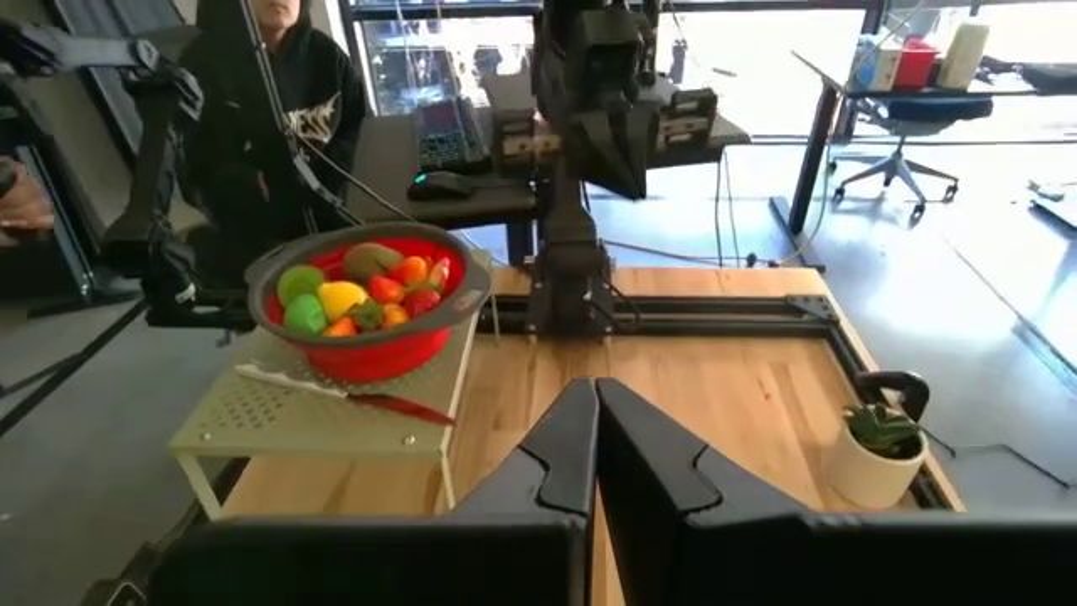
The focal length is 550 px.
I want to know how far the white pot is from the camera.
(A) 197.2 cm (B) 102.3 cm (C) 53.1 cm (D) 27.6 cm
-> (C) 53.1 cm
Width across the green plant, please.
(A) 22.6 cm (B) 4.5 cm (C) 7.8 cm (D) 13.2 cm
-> (B) 4.5 cm
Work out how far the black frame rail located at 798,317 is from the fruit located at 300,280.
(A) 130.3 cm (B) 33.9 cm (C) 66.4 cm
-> (C) 66.4 cm
